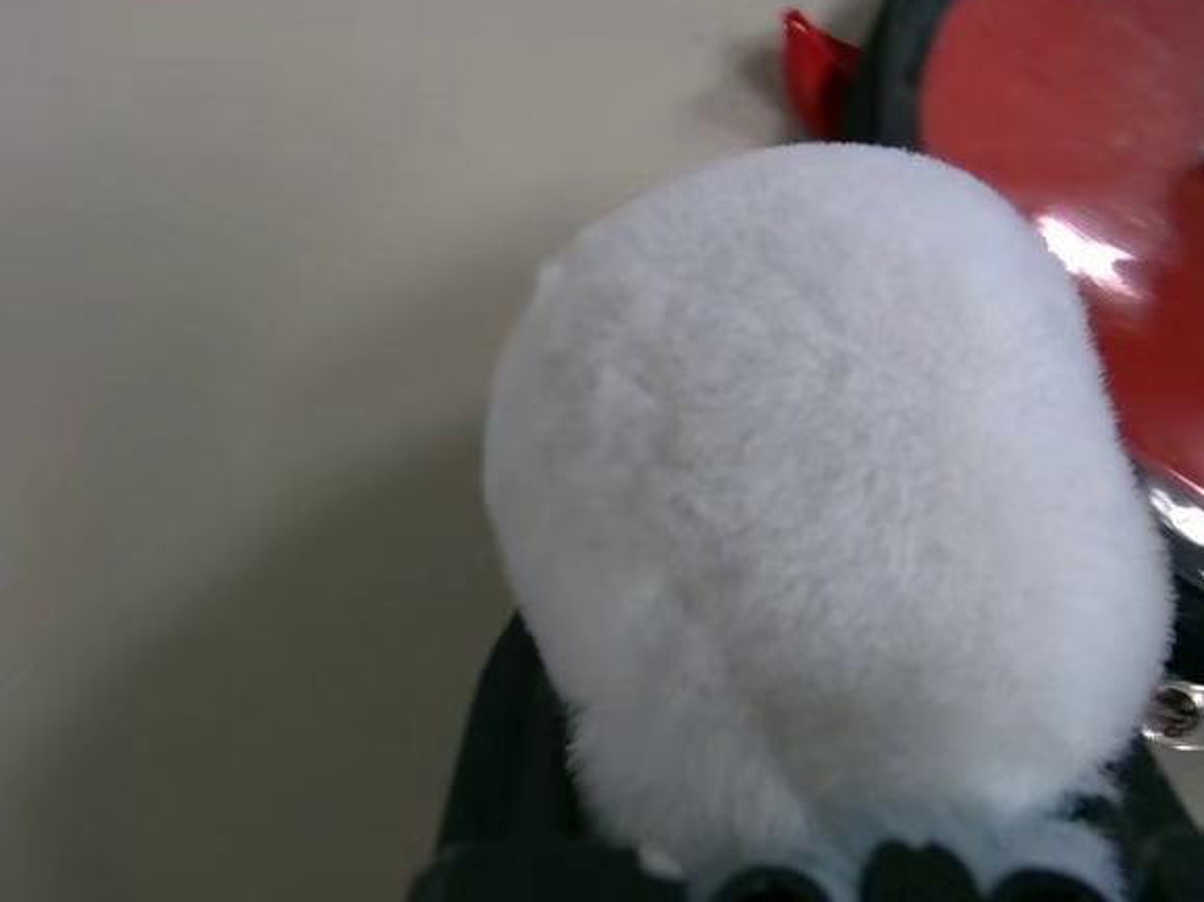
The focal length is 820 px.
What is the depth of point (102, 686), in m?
0.101
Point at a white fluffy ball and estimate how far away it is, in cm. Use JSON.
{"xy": [830, 528], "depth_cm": 5.9}
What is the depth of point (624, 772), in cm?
6.2
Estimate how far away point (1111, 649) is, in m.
0.061
